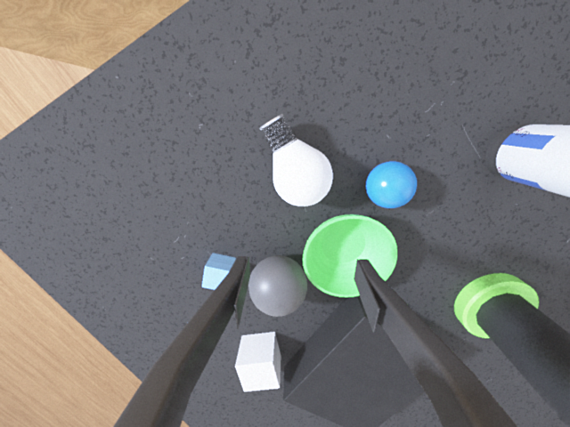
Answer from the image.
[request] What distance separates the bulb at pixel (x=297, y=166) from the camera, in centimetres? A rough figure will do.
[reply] 21
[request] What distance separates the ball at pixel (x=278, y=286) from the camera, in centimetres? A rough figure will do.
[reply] 25
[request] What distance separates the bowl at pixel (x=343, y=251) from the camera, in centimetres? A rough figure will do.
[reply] 30
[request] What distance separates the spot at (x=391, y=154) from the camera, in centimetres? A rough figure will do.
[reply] 26
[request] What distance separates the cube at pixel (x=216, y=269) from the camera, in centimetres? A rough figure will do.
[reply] 28
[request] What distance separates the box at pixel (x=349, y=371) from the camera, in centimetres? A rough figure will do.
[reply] 31
